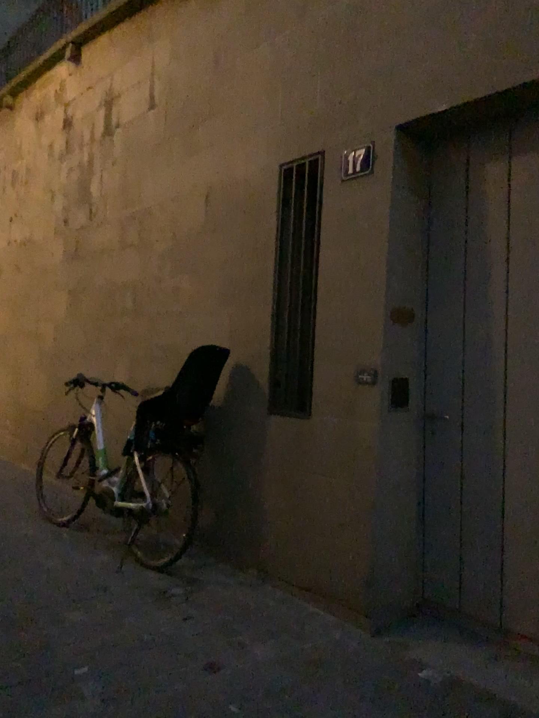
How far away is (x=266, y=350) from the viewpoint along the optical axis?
3465 millimetres

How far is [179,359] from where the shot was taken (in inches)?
161

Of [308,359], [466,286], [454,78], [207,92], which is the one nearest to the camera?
[454,78]

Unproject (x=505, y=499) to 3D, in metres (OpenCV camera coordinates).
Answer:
(1.04, 0.65, 2.62)

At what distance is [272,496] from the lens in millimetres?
3273

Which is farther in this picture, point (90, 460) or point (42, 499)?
point (42, 499)

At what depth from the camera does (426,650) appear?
2600 mm

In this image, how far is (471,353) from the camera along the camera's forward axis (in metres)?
2.74

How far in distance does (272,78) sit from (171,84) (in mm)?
1196

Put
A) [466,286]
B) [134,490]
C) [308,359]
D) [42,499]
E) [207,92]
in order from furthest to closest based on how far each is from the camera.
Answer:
[42,499] > [207,92] > [134,490] > [308,359] > [466,286]

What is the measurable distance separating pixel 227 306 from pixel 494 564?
204 cm

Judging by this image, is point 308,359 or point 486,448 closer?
point 486,448

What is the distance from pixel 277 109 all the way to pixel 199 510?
2.34 metres

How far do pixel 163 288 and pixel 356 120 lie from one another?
189 centimetres

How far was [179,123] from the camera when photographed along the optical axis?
422cm

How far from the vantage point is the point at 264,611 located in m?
2.91

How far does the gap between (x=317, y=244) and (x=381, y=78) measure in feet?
2.77

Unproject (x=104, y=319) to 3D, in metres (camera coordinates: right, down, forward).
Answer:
(-1.35, -0.26, 4.89)

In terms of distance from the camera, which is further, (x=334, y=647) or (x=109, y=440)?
(x=109, y=440)

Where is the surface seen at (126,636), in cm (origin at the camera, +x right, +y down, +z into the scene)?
(-63, 128, 267)

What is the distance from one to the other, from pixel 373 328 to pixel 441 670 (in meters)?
1.49

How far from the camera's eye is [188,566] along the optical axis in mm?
3432

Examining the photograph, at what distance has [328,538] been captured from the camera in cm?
295
